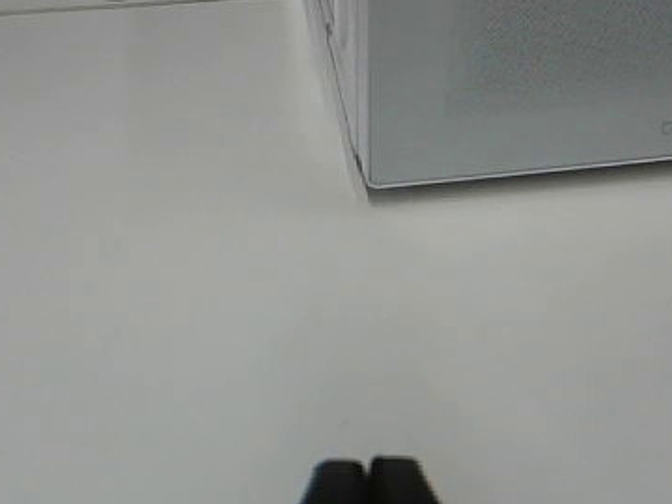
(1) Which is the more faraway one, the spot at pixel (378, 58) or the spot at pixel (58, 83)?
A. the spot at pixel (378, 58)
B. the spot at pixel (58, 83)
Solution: B.
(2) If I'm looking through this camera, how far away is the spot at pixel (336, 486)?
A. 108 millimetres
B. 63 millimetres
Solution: A.
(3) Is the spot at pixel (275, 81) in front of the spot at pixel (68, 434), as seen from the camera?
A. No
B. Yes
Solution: A.
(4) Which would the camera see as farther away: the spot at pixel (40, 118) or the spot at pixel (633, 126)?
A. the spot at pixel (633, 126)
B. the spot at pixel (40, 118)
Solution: B.
